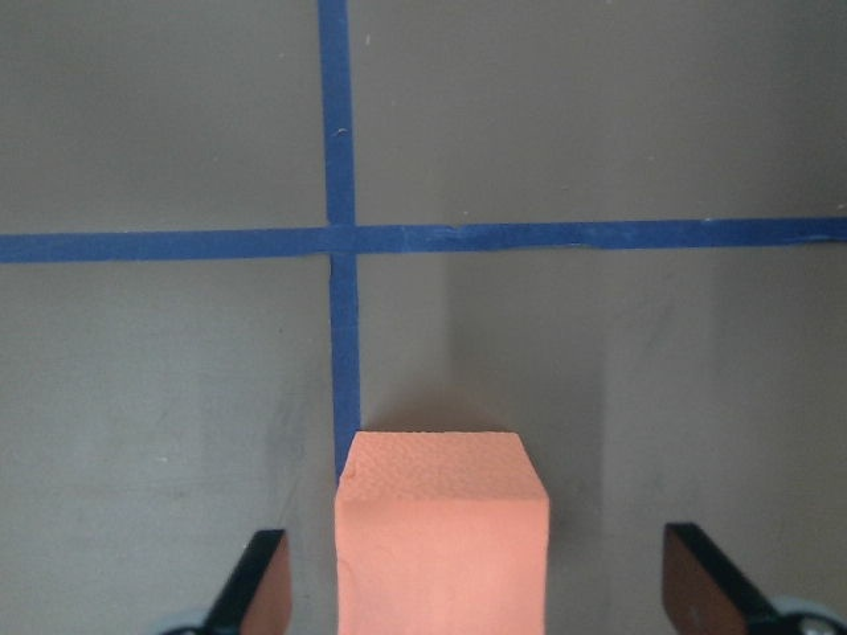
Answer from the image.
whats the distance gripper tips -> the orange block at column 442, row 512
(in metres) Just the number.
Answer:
0.012
